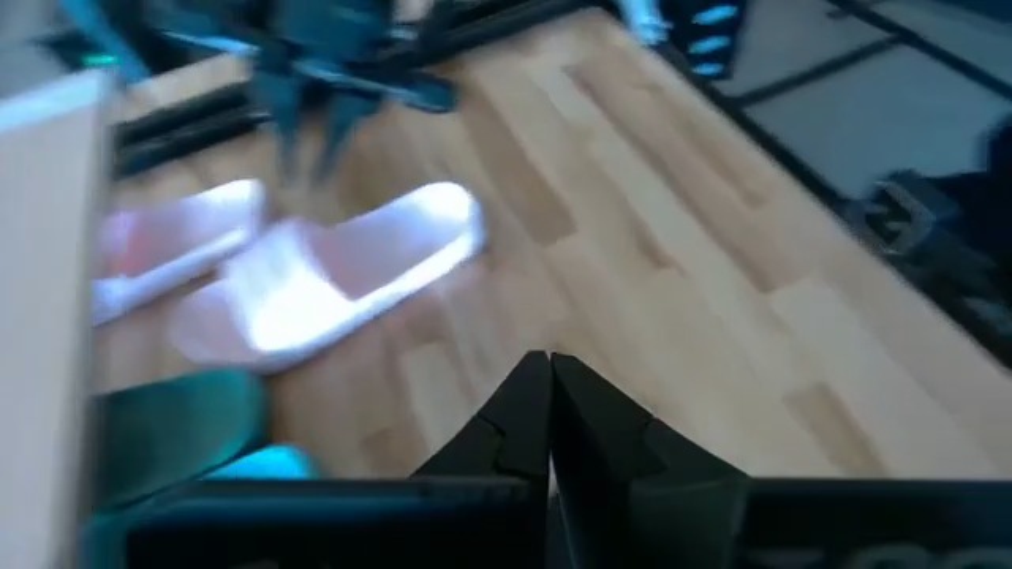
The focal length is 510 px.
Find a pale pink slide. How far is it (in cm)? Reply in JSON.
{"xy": [318, 277], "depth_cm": 41.2}
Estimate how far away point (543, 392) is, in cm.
8.3
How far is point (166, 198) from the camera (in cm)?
51.9
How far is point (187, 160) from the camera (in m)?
0.55
